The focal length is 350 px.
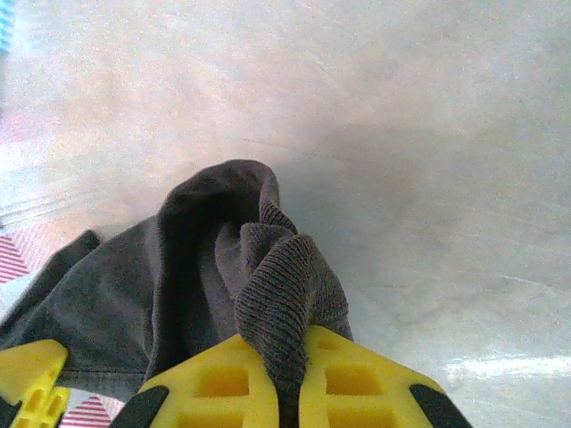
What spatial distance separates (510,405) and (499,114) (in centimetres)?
11.9

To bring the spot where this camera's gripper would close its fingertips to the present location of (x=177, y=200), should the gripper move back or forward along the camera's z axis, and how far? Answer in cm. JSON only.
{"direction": "forward", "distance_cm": 4.9}

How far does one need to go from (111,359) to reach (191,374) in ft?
0.50

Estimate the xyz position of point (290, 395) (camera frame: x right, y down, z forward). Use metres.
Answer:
(0.002, 0.034, 0.066)

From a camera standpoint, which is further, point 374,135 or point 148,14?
point 148,14

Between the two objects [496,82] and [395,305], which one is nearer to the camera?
[496,82]

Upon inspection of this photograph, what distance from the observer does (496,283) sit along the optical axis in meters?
0.13

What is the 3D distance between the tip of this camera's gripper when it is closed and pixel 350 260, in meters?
0.09

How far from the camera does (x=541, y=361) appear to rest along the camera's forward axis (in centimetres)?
13.1

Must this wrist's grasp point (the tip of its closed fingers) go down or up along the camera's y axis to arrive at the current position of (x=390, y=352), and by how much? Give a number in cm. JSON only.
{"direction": "down", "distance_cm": 3.4}

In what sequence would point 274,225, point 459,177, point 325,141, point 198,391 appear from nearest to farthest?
point 198,391
point 274,225
point 459,177
point 325,141

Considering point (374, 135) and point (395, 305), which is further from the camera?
point (395, 305)

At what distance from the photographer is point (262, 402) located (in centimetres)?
5.8

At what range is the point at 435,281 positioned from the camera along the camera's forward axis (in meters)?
0.15

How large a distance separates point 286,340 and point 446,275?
9.9 centimetres

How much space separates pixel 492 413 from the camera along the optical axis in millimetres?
151

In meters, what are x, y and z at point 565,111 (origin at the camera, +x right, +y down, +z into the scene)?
(0.085, -0.031, 0.103)

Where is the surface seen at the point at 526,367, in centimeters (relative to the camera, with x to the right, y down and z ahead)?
(9.6, 6.0, 13.5)

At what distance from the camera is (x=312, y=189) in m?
0.17

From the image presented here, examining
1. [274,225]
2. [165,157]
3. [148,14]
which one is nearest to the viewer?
[274,225]

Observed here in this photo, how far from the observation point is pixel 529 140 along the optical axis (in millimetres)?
111

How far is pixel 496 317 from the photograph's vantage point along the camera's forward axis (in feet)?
0.45

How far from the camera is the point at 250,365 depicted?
2.76 inches

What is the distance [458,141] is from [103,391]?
21.2 cm

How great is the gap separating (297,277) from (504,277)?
0.10 m

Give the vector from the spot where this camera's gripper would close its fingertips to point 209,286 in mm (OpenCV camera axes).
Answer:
(-32, -5, 55)

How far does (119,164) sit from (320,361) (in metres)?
0.26
